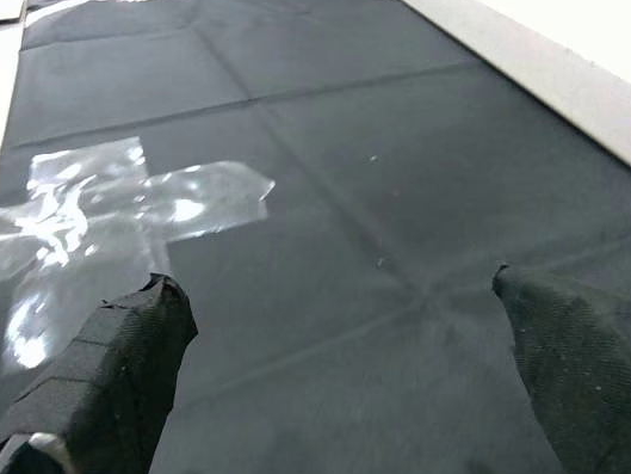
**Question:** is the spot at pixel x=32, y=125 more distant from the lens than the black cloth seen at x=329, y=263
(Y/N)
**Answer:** Y.

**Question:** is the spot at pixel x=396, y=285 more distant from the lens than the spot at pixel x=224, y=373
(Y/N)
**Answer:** Y.

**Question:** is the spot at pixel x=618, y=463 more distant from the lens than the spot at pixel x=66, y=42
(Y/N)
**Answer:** N.

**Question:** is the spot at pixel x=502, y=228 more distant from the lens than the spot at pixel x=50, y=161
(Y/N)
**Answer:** N.

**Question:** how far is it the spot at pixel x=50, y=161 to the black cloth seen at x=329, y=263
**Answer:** 17.8 centimetres.

